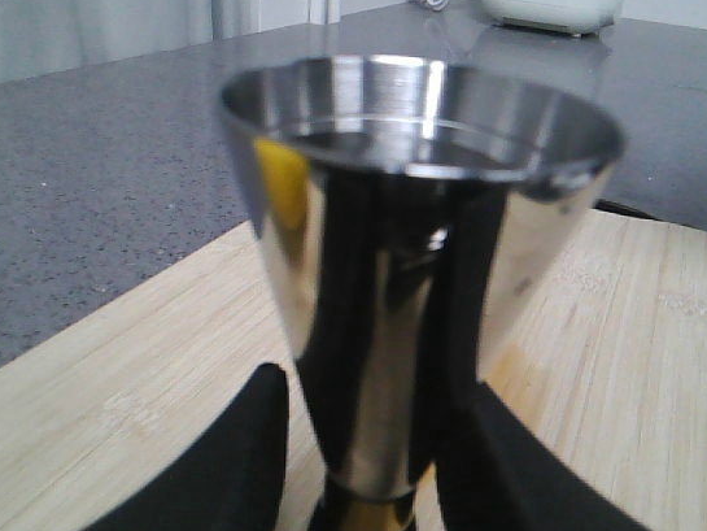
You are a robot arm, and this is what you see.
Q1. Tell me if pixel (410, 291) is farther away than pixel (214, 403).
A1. No

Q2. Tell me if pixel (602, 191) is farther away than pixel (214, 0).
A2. No

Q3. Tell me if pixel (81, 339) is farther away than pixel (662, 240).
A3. No

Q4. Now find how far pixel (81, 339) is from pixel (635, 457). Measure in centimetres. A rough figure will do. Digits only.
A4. 17

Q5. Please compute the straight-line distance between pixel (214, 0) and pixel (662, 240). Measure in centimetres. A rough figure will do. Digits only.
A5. 59

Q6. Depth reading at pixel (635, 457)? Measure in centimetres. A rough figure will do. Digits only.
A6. 19

